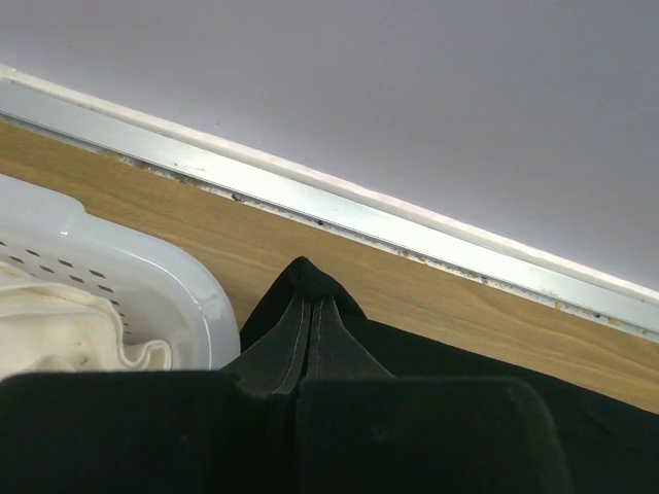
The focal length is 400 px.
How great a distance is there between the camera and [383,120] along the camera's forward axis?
0.199m

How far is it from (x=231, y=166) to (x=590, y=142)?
7.79 inches

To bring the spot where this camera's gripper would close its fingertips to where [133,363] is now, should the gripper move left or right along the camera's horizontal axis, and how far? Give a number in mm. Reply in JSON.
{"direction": "left", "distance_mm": 67}

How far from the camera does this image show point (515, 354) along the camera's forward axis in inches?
10.42

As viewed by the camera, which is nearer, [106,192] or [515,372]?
[106,192]

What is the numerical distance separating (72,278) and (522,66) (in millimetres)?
179

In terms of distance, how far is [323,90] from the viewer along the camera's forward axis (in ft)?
0.617

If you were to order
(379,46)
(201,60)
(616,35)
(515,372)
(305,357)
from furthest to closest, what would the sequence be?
1. (515,372)
2. (201,60)
3. (379,46)
4. (616,35)
5. (305,357)

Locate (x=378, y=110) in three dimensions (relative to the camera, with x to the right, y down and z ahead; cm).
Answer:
(2.2, -6.7, 19.2)

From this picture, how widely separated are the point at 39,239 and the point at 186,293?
0.047 meters

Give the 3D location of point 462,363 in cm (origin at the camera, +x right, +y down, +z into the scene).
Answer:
(7.8, 6.7, 24.1)

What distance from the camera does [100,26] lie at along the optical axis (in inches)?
7.28

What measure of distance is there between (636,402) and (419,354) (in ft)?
0.575

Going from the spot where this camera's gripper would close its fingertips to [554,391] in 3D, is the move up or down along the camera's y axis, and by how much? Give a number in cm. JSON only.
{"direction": "down", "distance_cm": 6.8}

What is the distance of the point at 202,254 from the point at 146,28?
4.52 inches

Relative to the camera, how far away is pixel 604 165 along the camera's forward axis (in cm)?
18.6

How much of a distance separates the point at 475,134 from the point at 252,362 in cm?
15.7

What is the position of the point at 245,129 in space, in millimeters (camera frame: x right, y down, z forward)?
(-52, -73, 241)

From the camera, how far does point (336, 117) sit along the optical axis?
0.206 m

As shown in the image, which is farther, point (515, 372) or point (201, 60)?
point (515, 372)

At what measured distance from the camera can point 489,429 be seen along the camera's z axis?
30 millimetres

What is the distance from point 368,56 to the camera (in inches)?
6.33

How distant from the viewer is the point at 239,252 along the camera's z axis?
0.776ft

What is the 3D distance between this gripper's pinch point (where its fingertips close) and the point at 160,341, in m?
0.064

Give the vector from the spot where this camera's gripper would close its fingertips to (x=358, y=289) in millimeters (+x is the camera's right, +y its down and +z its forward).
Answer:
(23, 4, 99)

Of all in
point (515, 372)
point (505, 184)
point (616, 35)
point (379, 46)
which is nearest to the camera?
point (616, 35)

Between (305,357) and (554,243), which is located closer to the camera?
(305,357)
